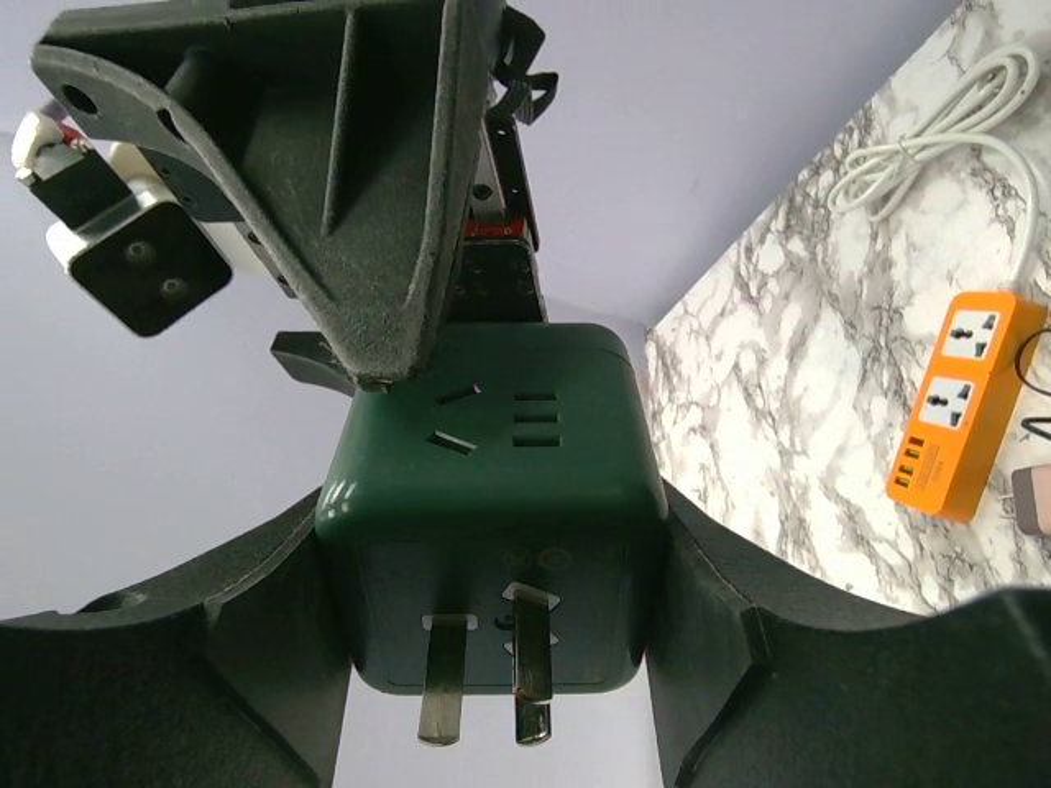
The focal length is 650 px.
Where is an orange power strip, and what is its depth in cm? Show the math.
Location: (969, 393)
Opposite edges: (926, 512), (1004, 293)
Size in the image = sqrt((1004 - 926)**2 + (512 - 293)**2) = 232 px
Real size ~ 15.8 cm
Distance = focal length * real size / size in the image = 650 * 15.8 / 232 = 44.3 cm
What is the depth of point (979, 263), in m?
0.49
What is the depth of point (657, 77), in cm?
67.7
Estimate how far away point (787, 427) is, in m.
0.64
